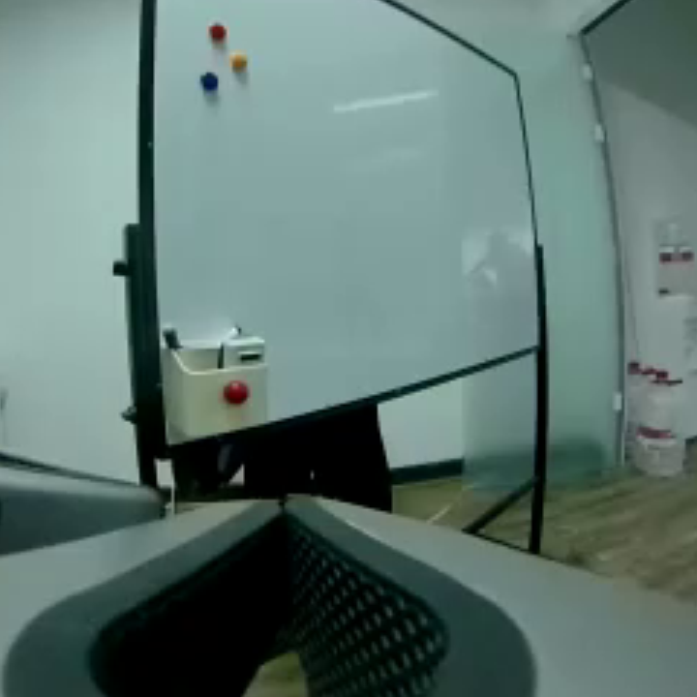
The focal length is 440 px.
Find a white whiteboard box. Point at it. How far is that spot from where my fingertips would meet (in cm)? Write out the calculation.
Where the fingertips would meet: pixel (261, 493), depth ≈ 10.7 cm
White whiteboard box: pixel (201, 390), depth ≈ 51.6 cm
Ahead = object depth - fingertip depth = 51.6 - 10.7 = 40.9 cm
Right of the fingertips ≈ -9.8 cm
Down from the fingertips ≈ 7.2 cm
Straight-line distance = √(ahead² + right² + down²) = √(40.9² + (-9.8)² + 7.2²) = 42.7 cm
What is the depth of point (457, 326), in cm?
99.9
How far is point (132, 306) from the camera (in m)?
0.56
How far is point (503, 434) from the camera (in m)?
2.00
